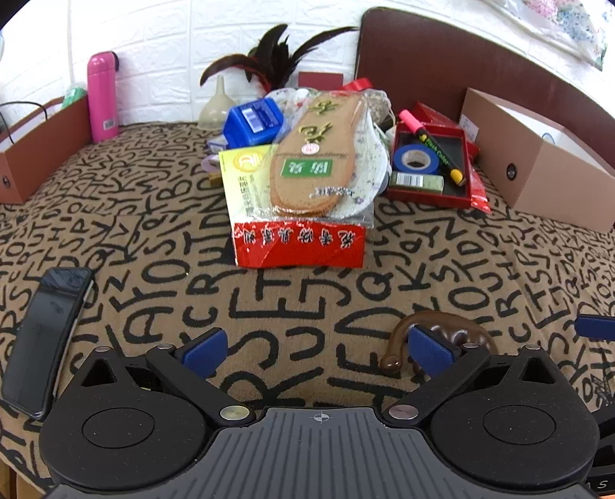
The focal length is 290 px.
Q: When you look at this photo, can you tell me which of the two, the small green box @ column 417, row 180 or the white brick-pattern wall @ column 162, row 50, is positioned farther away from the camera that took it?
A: The white brick-pattern wall.
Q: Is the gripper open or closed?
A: It is open.
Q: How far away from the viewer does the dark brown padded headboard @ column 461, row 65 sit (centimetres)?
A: 40.9 cm.
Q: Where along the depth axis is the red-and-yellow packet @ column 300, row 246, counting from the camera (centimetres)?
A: 21.5 cm.
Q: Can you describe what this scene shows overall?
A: A robot gripper reaches in from the bottom of the view over a surface with a brown and black covering. A pile of packaged items and small supplies sits toward the back, with boxes to either side and a phone on the left. A pale wall is behind everything.
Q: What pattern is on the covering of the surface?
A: It has black letter-like squiggles all over a brown background.
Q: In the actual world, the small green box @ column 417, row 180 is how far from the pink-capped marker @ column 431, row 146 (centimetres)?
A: 6.9 cm.
